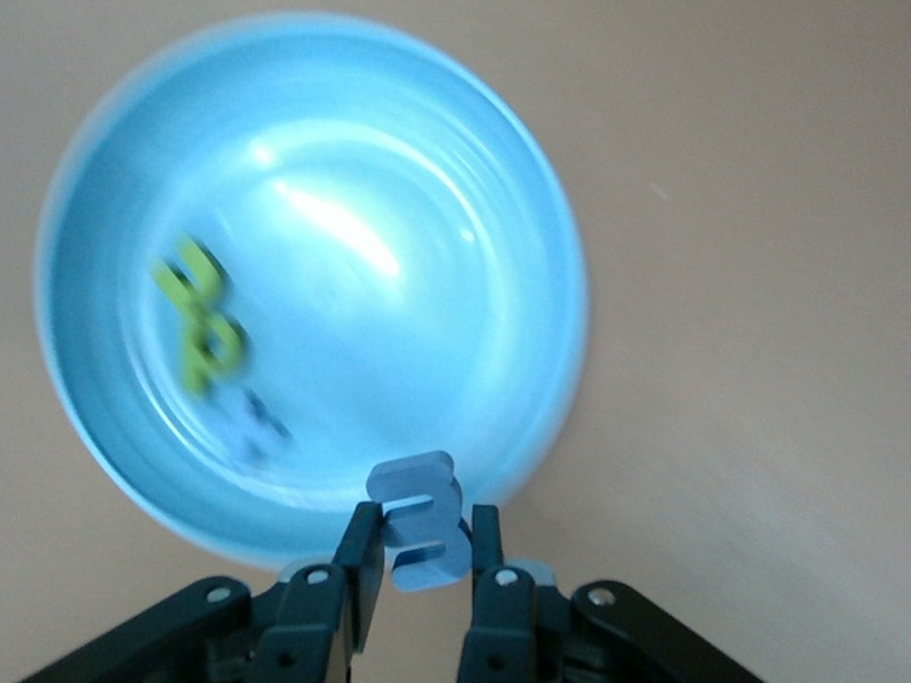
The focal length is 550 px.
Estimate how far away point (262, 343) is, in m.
0.22
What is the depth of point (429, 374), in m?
0.22
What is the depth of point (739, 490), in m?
0.22
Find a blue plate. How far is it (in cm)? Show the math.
Pixel: (311, 266)
Edges: (48, 358), (567, 202)
Size in pixels = sqrt((567 - 48)^2 + (358 - 202)^2) = 542 px
Real size ≈ 19.7 cm
Depth = focal length * real size / size in pixels = 550 * 19.7 / 542 = 20.0 cm
